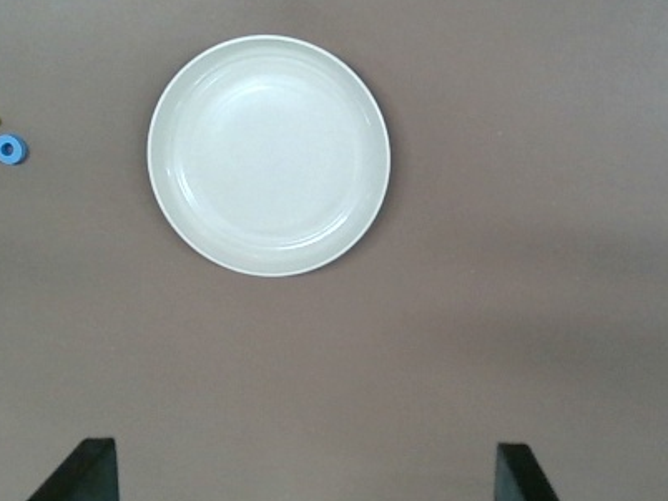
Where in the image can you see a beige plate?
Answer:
[268, 155]
